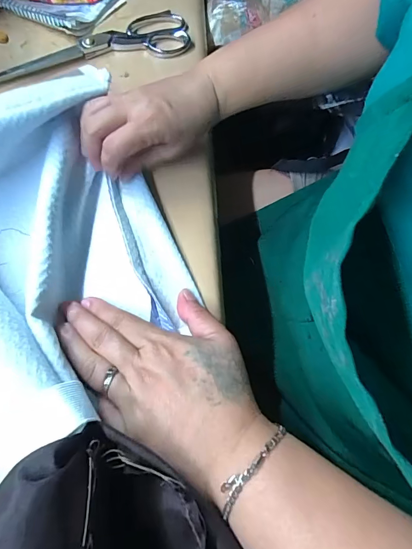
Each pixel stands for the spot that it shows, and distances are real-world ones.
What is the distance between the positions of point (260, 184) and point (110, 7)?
11.85 inches

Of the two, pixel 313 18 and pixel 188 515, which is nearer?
pixel 188 515

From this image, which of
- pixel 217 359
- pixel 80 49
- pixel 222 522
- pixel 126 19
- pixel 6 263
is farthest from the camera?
pixel 126 19

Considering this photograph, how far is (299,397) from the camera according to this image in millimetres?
347

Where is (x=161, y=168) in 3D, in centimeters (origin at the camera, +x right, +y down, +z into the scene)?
(-4.1, -9.7, 30.6)

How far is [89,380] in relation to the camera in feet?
0.77

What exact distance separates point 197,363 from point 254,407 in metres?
0.04

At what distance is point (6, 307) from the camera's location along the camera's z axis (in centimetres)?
22.4

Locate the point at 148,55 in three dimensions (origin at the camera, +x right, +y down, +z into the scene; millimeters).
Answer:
(-68, -259, 380)

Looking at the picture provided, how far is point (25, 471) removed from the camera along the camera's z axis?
17.1 centimetres

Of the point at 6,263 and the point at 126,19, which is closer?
the point at 6,263

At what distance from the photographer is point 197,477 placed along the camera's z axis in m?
0.21

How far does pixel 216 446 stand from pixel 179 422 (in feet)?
0.08

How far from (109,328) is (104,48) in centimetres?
32.4

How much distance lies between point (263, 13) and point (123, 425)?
1.636 ft

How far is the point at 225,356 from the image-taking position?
23.9cm

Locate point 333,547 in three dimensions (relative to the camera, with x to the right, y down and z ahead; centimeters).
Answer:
(5.4, 11.5, 17.8)

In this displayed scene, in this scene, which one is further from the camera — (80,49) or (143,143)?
(80,49)

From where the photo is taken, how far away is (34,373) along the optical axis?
0.20 meters

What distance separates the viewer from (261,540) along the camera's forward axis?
194 millimetres

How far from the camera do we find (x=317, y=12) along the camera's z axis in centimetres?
25.0

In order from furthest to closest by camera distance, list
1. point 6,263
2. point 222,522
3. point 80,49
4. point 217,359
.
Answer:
point 80,49 > point 6,263 > point 217,359 > point 222,522

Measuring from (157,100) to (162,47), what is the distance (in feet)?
0.62
